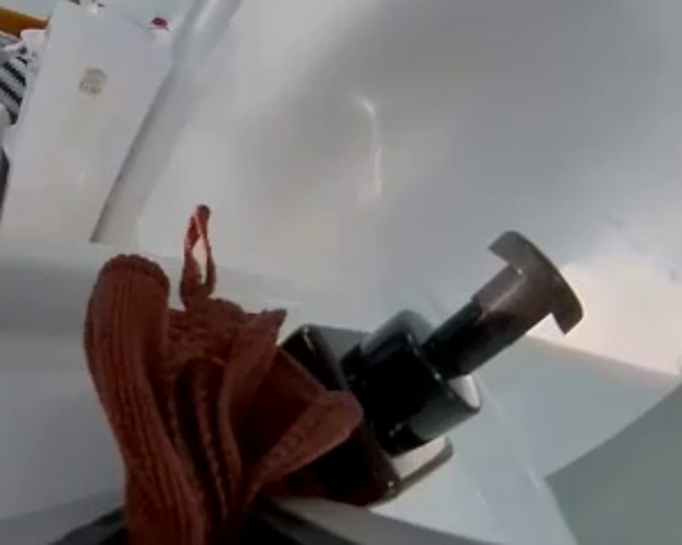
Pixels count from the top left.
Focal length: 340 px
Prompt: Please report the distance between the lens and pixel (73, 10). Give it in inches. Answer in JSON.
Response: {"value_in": 19.3}

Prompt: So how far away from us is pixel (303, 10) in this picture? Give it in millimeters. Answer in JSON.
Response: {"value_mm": 564}

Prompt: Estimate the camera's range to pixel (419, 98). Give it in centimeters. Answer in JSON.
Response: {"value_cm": 43.9}

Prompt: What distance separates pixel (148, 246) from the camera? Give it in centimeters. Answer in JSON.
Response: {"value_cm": 71.8}

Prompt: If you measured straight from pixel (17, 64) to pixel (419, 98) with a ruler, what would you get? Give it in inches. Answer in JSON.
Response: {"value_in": 52.7}

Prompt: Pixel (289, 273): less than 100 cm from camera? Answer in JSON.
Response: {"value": true}

